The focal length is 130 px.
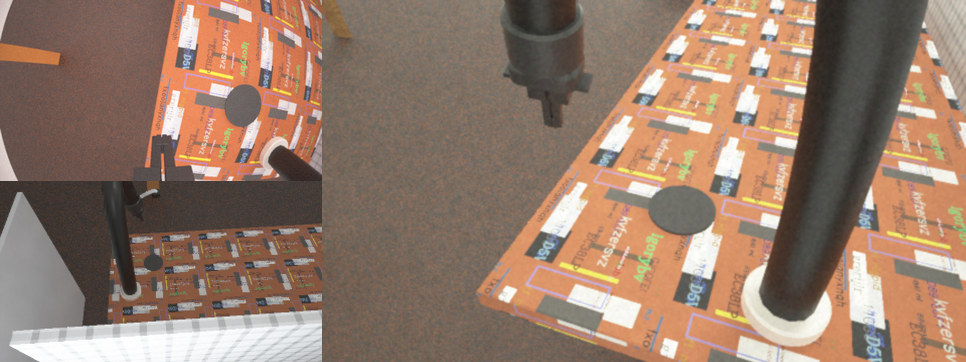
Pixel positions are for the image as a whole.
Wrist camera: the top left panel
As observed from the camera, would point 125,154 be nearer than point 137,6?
No

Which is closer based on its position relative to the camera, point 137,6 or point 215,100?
point 215,100

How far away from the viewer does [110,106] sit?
99.1cm

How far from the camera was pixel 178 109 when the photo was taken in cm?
25.7

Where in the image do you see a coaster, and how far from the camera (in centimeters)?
(243,105), 23.6 centimeters

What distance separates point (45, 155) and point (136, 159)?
146.1cm

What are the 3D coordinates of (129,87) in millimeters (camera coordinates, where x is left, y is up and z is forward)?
(231, 24, 960)

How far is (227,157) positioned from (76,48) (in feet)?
4.284

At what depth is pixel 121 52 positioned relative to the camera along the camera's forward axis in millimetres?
949

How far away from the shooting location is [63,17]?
100.3 centimetres

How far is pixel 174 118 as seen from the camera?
0.260 meters

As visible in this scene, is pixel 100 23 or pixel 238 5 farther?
pixel 100 23

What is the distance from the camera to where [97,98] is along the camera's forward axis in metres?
1.003

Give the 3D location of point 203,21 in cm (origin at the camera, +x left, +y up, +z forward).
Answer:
(-8.6, 14.1, 23.7)

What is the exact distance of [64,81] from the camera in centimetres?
104.2

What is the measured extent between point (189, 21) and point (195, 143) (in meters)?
0.253

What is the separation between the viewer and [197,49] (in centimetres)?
24.4

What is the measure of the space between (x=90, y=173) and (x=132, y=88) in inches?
41.82
